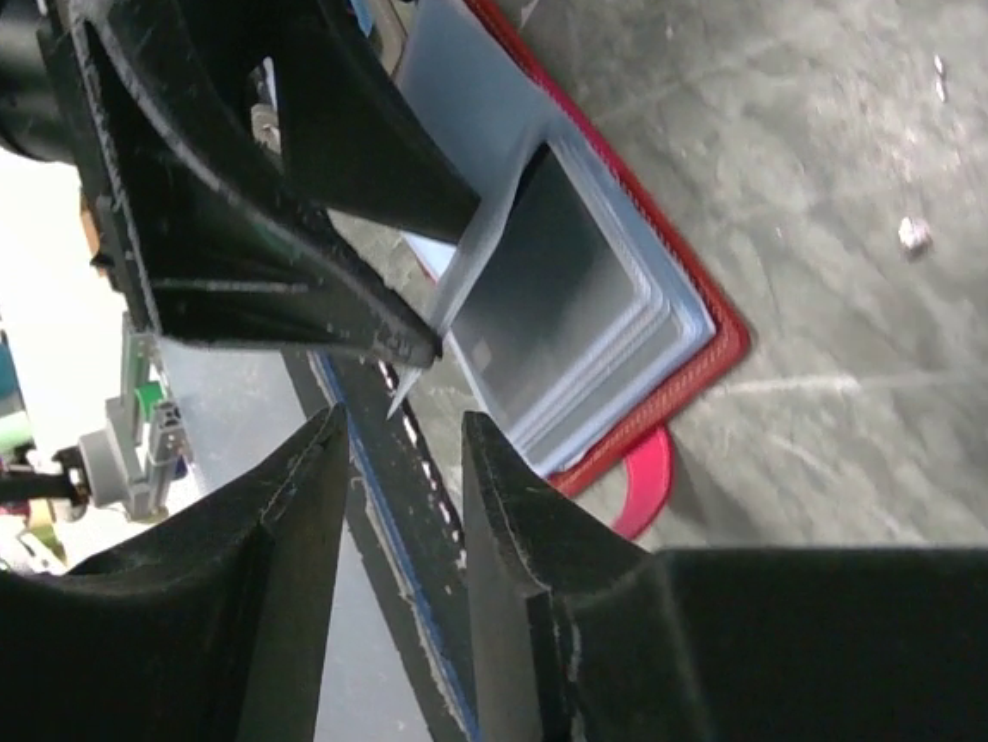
Q: Is the red cover at pixel (728,346) beyond where the jaws end up after a 5.7 centimeters advance along their pointing direction? Reply YES or NO.
A: NO
Q: Operator question: is the red cover at pixel (728,346) to the gripper's left in this view? Reply YES or NO.
A: NO
